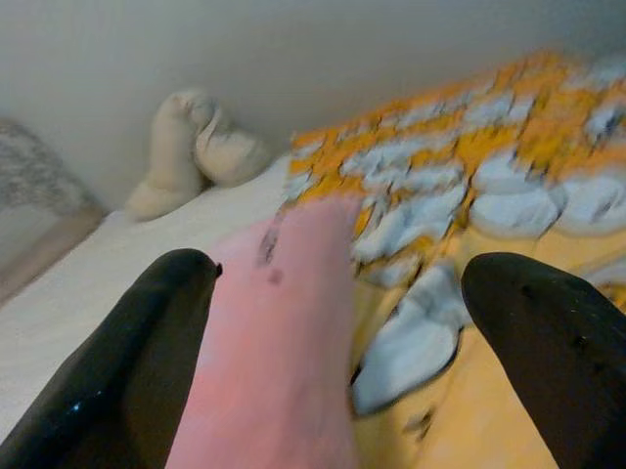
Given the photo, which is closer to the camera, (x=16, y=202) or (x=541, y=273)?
(x=541, y=273)

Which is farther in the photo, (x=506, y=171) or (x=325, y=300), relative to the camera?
(x=506, y=171)

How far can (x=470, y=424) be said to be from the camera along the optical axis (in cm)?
25.2

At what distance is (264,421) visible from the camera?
227 mm

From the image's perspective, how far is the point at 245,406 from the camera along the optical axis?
232mm

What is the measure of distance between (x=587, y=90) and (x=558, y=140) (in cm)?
22.7

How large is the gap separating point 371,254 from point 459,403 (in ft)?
0.914

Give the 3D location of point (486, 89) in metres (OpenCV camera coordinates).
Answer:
(0.446, -0.362, 1.004)

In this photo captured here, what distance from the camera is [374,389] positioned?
0.322 metres

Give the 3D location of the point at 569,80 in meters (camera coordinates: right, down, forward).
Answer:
(0.553, -0.323, 0.844)

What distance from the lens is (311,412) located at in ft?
0.791

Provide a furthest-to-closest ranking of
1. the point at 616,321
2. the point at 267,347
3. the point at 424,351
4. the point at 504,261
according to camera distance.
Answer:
the point at 424,351 > the point at 267,347 > the point at 504,261 > the point at 616,321

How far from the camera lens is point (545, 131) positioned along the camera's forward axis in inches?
26.84

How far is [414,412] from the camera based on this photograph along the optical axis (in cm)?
29.2

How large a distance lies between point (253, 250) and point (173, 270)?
0.249m

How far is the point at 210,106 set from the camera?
1178 millimetres

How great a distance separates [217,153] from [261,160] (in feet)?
0.433

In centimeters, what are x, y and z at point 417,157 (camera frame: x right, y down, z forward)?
(21.3, -14.8, 79.7)

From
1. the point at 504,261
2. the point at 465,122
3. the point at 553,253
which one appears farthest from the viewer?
the point at 465,122

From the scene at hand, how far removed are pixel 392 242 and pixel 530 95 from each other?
0.573m

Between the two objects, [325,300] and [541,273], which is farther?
[325,300]

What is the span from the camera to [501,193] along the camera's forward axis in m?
0.567

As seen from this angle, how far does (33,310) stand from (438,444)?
0.968m
